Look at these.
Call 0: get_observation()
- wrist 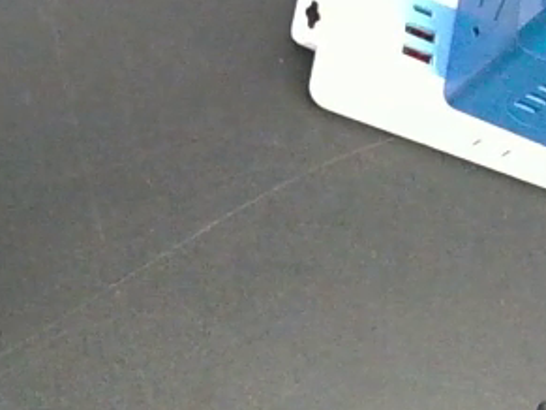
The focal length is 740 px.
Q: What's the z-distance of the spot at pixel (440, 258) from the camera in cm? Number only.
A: 29.0
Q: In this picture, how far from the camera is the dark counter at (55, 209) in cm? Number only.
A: 24.3
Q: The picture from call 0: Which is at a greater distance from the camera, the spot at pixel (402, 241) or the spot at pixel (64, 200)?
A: spot at pixel (402, 241)
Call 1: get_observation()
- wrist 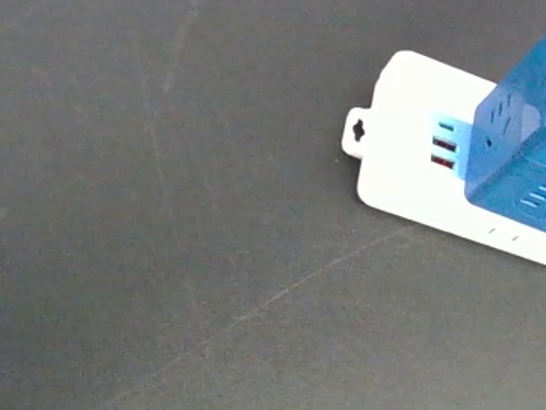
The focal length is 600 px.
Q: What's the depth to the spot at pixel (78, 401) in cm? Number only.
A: 22.1
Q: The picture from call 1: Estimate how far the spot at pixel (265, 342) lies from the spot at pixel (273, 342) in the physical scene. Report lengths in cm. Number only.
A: 0.3
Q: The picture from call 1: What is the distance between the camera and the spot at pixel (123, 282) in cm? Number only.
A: 24.6
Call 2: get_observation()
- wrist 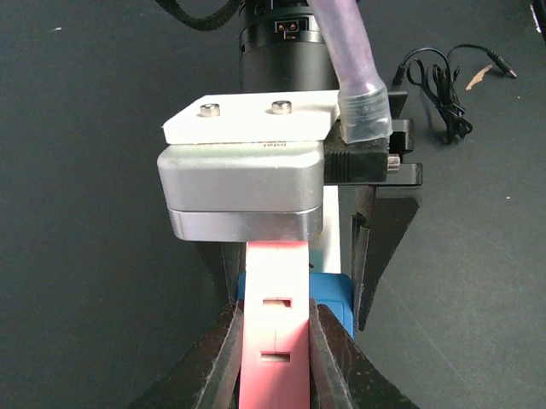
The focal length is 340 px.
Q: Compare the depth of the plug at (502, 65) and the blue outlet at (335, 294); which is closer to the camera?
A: blue outlet
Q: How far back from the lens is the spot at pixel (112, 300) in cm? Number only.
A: 27.1
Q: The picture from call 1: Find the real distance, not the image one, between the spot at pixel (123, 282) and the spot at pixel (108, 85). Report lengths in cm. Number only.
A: 9.8
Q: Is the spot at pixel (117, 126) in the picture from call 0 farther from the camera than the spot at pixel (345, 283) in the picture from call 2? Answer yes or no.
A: yes
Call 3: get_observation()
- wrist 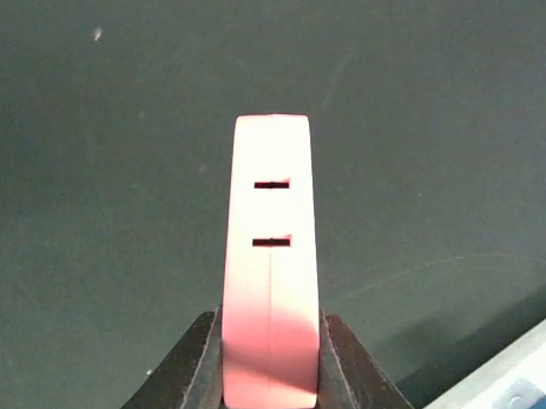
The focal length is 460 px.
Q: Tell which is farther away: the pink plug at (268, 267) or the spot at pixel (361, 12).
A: spot at pixel (361, 12)
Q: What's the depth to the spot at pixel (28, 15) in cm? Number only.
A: 21.7
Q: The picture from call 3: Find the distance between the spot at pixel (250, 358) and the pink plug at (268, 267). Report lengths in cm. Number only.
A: 1.5
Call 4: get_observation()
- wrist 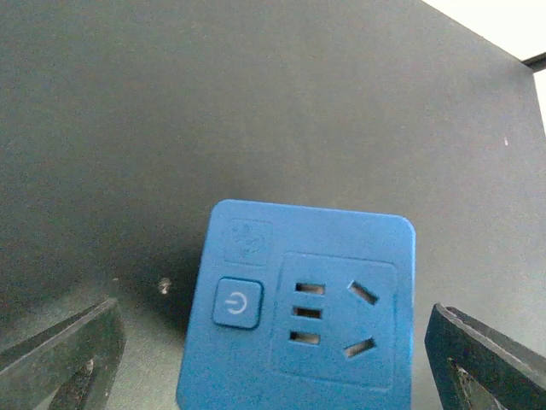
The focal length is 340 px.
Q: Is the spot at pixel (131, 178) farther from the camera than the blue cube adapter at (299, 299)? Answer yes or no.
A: yes
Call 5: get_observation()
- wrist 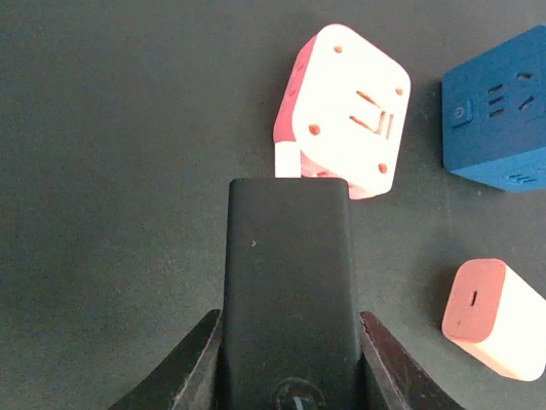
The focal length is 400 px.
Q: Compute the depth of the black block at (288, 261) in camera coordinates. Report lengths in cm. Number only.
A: 8.2
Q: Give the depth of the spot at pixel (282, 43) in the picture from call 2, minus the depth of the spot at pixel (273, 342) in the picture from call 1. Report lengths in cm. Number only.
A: -10.6
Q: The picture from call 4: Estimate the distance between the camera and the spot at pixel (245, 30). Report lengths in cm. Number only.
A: 16.8
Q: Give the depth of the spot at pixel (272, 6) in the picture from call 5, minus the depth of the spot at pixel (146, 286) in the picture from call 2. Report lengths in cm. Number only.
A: -10.0
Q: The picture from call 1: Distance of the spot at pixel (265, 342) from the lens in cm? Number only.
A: 24.9
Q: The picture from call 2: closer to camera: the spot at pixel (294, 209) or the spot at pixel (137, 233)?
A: spot at pixel (294, 209)
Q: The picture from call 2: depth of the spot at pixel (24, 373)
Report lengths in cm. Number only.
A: 25.5
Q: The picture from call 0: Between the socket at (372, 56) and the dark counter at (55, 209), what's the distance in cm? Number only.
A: 12.7
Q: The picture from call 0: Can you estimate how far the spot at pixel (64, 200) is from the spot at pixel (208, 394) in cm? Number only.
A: 8.1
